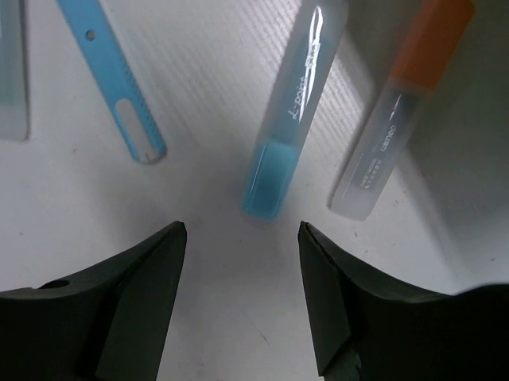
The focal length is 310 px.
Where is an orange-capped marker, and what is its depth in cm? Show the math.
Position in the image: (442, 20)
Edges: (381, 95), (419, 114)
Apparent span = sqrt((419 - 381)^2 + (114 - 95)^2) = 42 px
True span: about 2.1 cm
Depth = focal length * true span / apparent span = 310 * 2.1 / 42 = 15.5 cm
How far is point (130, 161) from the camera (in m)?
0.180
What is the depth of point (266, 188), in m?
0.169
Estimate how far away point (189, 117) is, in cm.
17.2
